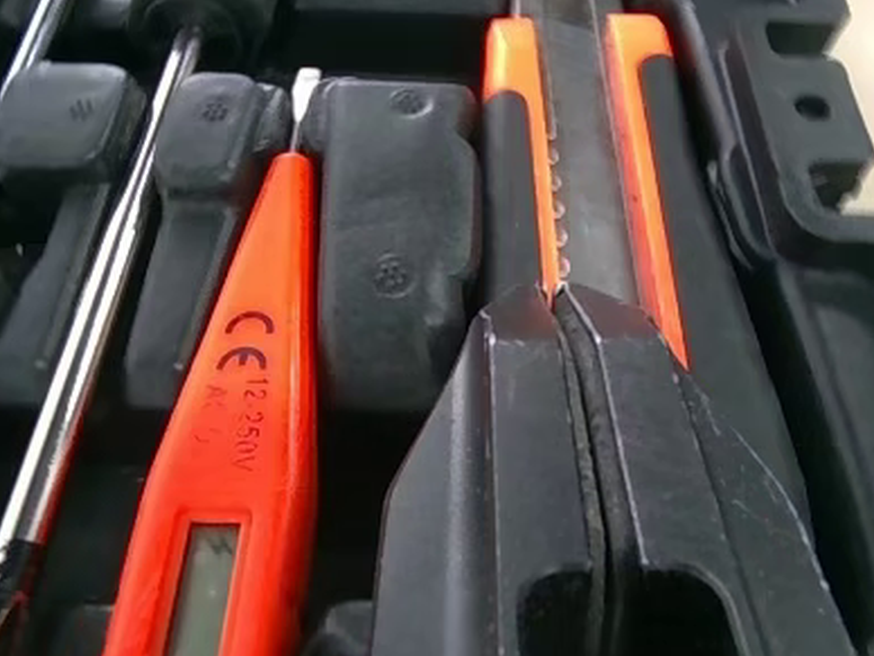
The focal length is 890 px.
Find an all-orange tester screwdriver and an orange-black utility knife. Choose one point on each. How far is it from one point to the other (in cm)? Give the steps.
All-orange tester screwdriver: at (224, 470), depth ~ 9.5 cm
Orange-black utility knife: at (577, 156), depth ~ 12.9 cm
Gap in the image plane ~ 5.6 cm
Depth gap = 12.9 - 9.5 = 3.4 cm
Straight-line distance = sqrt(gap in the image plane**2 + depth gap**2) = sqrt(5.6**2 + 3.4**2) = 6.6 cm
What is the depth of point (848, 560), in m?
0.094
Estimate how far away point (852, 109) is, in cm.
12.5
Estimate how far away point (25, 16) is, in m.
0.145
